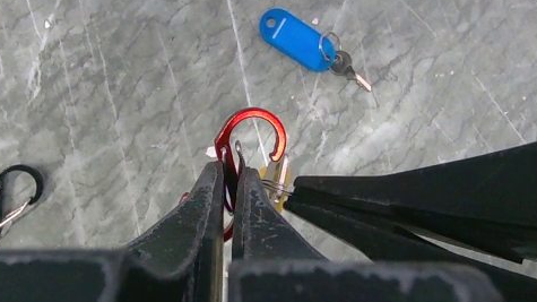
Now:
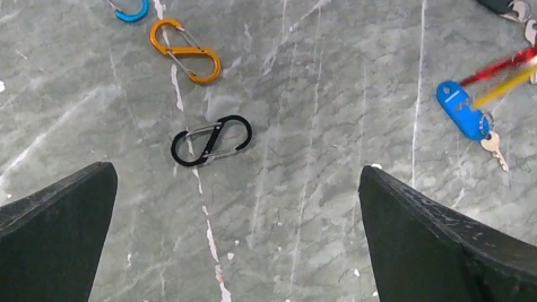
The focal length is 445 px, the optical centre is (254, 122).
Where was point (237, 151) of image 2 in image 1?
[34, 204]
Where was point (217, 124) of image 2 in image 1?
out of view
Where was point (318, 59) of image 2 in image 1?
[96, 49]
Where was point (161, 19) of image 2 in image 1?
out of view
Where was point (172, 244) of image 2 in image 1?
out of view
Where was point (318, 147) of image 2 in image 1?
[134, 156]
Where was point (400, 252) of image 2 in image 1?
on the gripper
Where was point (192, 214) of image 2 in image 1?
hidden
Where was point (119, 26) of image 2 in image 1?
out of view
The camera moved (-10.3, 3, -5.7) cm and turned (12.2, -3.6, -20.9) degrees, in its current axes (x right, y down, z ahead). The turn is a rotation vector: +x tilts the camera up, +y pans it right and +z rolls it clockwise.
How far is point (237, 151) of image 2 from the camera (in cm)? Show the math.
Same point in image 1: (34, 204)
Lens distortion: small
Corrected for the turn = (34, 204) rotated by (-12.2, 3.6, 20.9) degrees = (27, 218)
Shift in x = 27 - 237 = -210 px
Pixels from centre = 27 - 254 = -227 px
Depth = (focal length * move right - pixels from centre * move ahead) / shift = (445 * (-10.3) - (-227) * (-5.7)) / (-210) = (-4583.5 - 1293.9) / (-210) = -5877.4 / (-210) = 28.0 cm
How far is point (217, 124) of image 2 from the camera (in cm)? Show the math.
Same point in image 1: out of view, so can't triangulate
Estimated depth ≈ 27.4 cm
